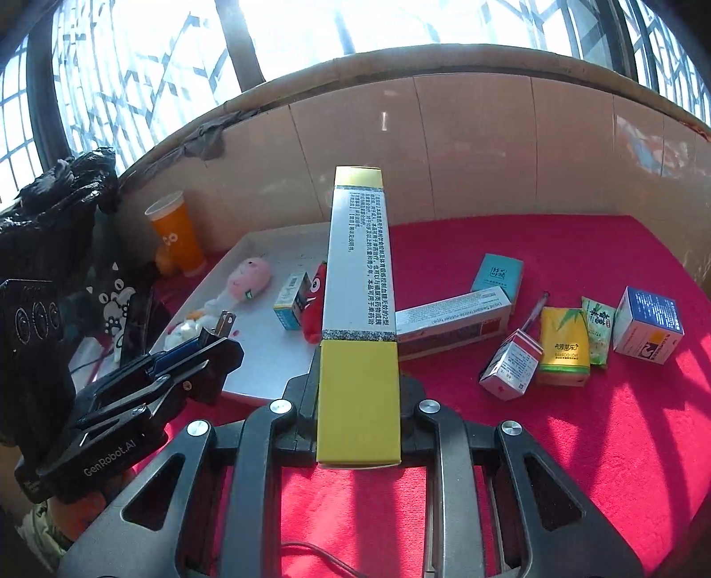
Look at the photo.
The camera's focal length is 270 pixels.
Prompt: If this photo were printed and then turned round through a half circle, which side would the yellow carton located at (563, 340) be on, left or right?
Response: left

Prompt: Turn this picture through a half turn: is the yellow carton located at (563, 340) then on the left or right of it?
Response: left

